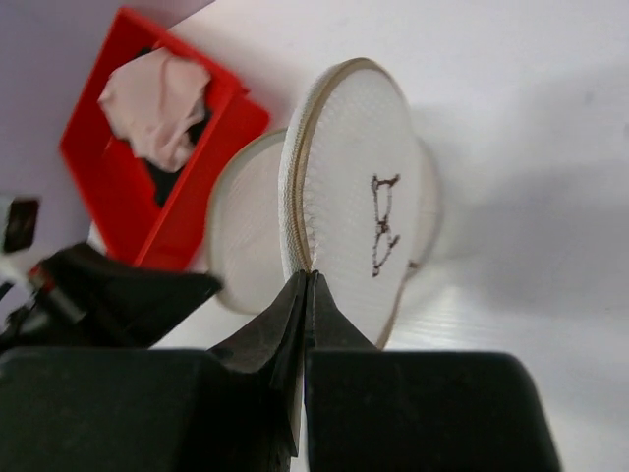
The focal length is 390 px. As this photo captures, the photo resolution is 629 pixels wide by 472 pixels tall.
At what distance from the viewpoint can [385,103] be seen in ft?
0.651

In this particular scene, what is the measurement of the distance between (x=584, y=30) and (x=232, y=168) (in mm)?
292

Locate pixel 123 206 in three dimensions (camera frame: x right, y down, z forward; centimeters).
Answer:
(-31.4, -4.3, 60.6)

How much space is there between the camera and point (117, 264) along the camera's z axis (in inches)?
11.87

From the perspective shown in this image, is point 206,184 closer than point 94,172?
Yes

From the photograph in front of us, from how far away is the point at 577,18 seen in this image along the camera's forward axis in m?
0.301

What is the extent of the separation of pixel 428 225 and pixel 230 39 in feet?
1.479

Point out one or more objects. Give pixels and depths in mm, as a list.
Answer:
- lid (349, 187): 177 mm

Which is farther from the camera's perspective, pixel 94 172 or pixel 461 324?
pixel 94 172

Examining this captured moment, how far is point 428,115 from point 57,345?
35.8cm

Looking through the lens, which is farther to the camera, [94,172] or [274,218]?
[94,172]

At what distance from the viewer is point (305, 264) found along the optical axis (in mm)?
146

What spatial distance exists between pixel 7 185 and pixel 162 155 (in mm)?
363

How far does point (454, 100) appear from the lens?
0.349 meters

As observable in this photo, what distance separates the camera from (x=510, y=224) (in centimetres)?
29.8

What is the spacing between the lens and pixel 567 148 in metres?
0.285

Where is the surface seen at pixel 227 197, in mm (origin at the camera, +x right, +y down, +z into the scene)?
(-75, -29, 304)

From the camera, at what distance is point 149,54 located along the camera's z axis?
1.940 feet
